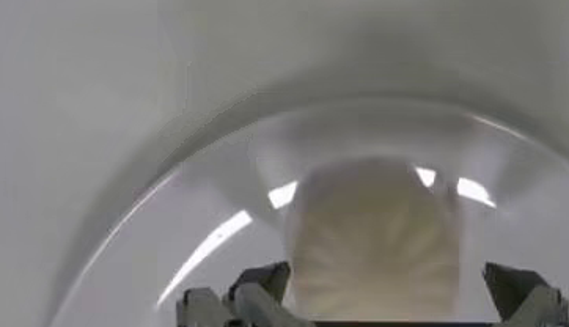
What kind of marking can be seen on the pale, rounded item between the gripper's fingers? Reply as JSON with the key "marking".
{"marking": "faint lines fanning outward"}
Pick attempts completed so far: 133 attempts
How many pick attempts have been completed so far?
So far, 133 pick attempts have been completed.
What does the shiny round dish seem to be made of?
It seems to be made of a smooth, glossy material such as glazed ceramic or plastic.
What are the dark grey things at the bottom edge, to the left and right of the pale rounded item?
The gripper's fingers
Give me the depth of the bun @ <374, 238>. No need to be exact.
Estimated at 26 cm.
